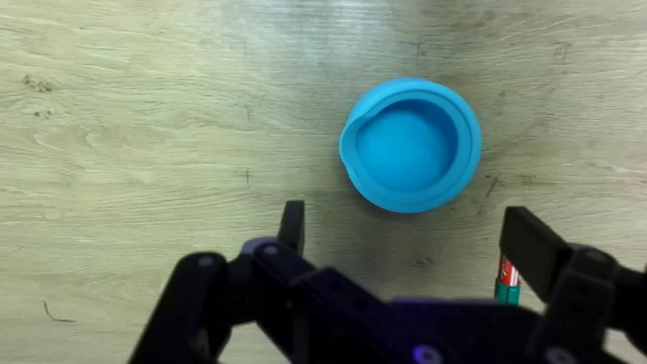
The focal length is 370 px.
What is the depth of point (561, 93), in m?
0.331
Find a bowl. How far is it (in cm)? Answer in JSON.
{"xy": [410, 139], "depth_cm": 30.5}
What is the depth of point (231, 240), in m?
0.386
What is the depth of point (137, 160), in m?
0.357
